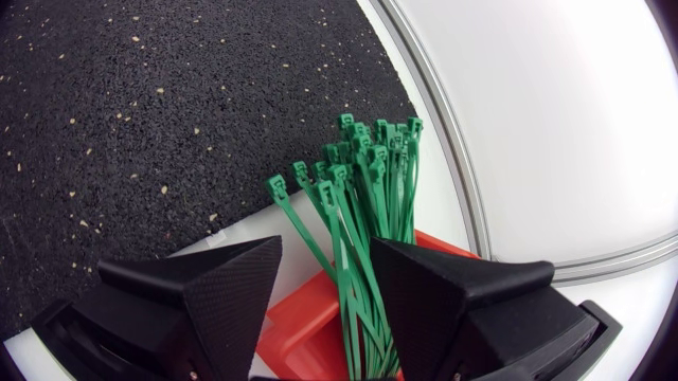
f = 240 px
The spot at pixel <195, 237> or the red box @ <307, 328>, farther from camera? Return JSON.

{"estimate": "spot at pixel <195, 237>"}

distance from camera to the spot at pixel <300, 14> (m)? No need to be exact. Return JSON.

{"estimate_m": 0.23}

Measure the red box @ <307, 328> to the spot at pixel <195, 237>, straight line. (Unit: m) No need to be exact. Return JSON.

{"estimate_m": 0.09}

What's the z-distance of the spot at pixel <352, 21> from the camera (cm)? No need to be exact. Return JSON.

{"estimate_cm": 29}

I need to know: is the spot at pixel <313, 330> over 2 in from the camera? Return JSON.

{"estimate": true}

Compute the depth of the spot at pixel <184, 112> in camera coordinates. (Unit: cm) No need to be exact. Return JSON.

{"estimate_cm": 14}

